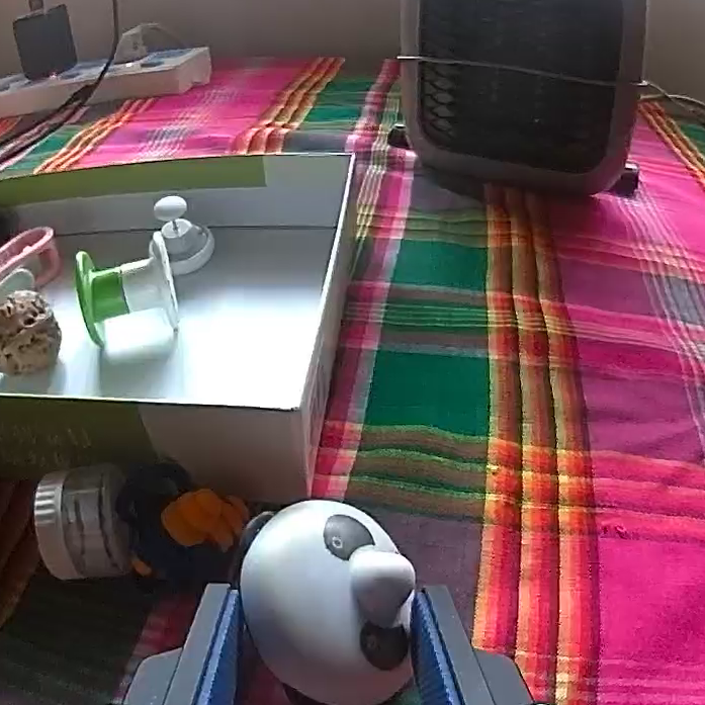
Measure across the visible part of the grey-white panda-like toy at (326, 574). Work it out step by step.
Real size: about 4.0 cm
Edges: (323, 704), (328, 501)
Size in pixels = sqrt((328 - 323)^2 + (704 - 501)^2) = 203 px
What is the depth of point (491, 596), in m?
0.140
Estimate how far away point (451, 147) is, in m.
0.274
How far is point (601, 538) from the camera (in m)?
0.148
